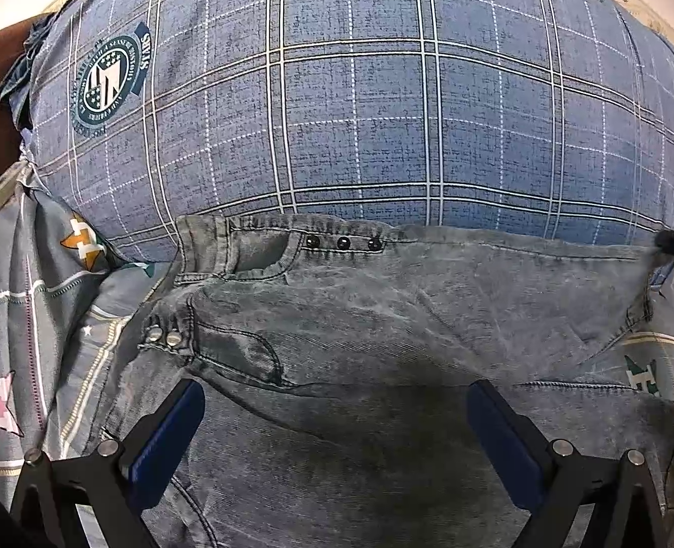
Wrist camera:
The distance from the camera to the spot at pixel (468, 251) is 29.7 cm.
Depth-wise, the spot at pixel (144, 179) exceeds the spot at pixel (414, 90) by 4.5 cm.
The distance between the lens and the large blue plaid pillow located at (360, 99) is 26.1 cm.
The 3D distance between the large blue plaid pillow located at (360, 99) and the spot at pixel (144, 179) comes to 25.5 cm.
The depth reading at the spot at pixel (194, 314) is 24.7 cm.
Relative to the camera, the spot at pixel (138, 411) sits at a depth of 19.2 cm.
